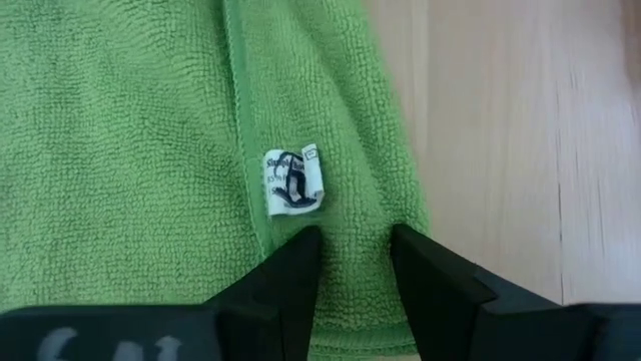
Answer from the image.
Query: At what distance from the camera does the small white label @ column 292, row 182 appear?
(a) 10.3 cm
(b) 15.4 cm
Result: a
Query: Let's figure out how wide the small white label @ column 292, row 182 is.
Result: 1.9 cm
